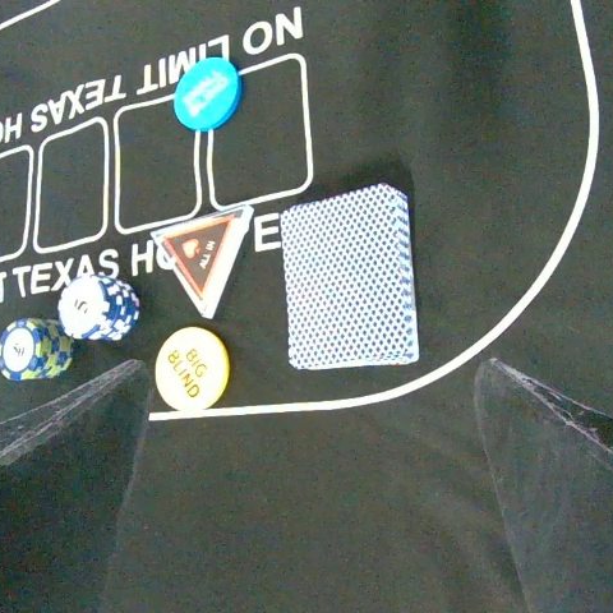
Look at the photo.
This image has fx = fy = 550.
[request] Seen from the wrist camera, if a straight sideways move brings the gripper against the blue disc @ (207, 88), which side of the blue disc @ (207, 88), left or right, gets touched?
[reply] right
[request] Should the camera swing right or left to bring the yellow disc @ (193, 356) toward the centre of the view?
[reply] left
